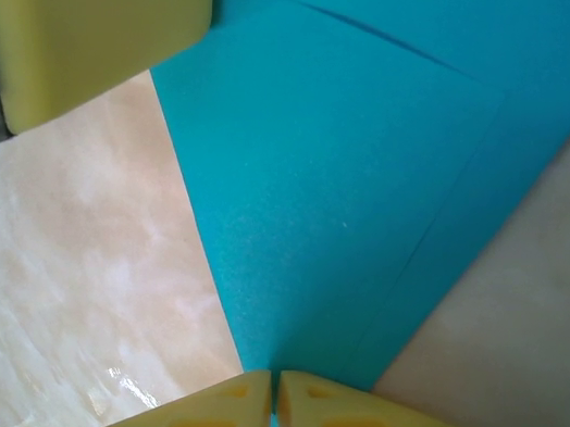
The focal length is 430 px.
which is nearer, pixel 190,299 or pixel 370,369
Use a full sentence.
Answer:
Between pixel 190,299 and pixel 370,369, the lens is nearest to pixel 370,369.
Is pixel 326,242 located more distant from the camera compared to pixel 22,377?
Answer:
Nope.
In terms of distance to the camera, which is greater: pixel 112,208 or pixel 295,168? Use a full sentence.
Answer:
Of pixel 112,208 and pixel 295,168, the camera is farther from pixel 112,208.
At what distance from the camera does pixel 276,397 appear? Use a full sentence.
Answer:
In camera coordinates, pixel 276,397 has a depth of 9.0 cm.
